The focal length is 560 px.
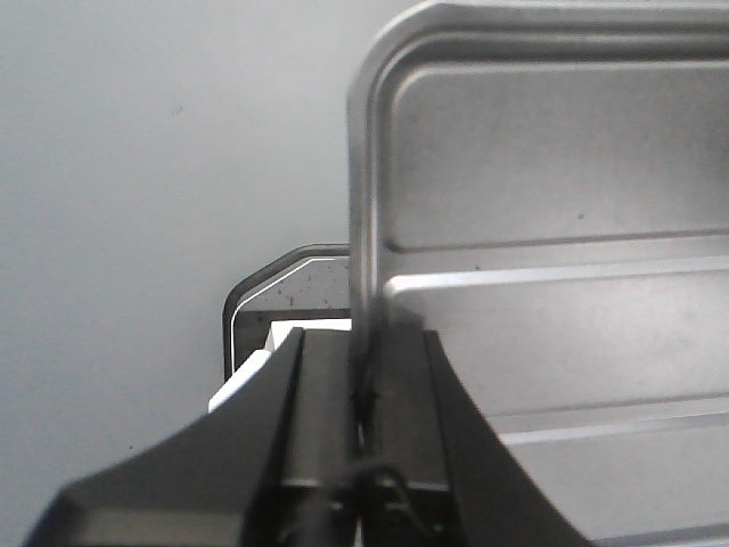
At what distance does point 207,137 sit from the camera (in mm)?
900

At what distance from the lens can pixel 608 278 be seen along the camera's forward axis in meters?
0.134

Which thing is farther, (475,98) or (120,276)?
(120,276)

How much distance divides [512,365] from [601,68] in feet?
0.233

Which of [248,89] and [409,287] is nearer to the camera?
[409,287]

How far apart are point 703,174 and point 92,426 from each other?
1.019 meters

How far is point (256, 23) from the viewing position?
3.108ft

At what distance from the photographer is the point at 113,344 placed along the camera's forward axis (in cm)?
90.6

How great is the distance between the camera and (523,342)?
5.28 inches

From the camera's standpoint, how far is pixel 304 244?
917 millimetres

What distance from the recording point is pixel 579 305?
5.24 inches

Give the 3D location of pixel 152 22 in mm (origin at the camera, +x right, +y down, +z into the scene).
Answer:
(-332, -376, 931)

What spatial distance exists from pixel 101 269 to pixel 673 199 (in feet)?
2.873

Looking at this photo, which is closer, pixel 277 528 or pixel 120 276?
pixel 277 528

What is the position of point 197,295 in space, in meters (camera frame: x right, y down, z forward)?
(-0.242, 0.073, 0.873)

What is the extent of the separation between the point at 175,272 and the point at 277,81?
0.367 metres

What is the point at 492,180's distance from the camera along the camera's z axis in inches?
5.01

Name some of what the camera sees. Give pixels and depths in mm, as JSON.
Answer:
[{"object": "silver tray", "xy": [547, 205], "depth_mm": 130}]
